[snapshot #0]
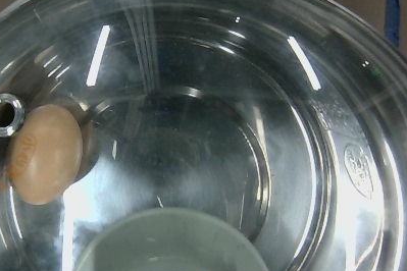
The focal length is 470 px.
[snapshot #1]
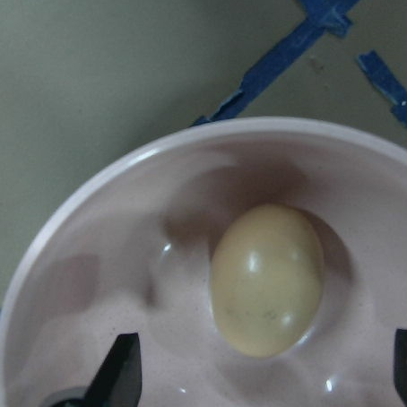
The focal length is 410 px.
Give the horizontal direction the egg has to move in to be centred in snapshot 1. left
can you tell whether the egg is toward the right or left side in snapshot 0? left
